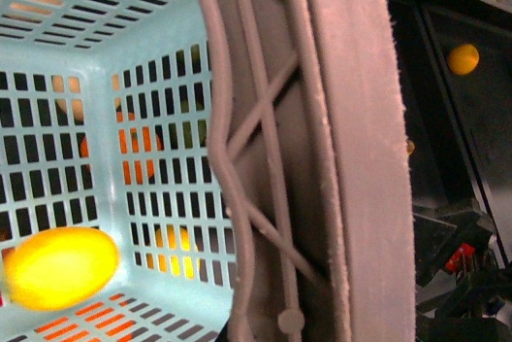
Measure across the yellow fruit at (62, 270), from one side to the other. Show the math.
Real size ≈ 5.8 cm
Edge pixels: (53, 230), (71, 305)
Size in the image = √((71 − 53)² + (305 − 230)²) = 77 px
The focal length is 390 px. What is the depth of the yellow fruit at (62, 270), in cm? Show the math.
Distance from the camera = focal length × real size / size in the image = 390 × 5.8 / 77 = 29.4 cm
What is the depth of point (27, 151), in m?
0.292
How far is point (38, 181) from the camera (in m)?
0.296
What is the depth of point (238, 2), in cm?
7.0
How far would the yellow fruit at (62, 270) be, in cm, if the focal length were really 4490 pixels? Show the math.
Distance from the camera = focal length × real size / size in the image = 4490 × 5.8 / 77 = 338.2 cm
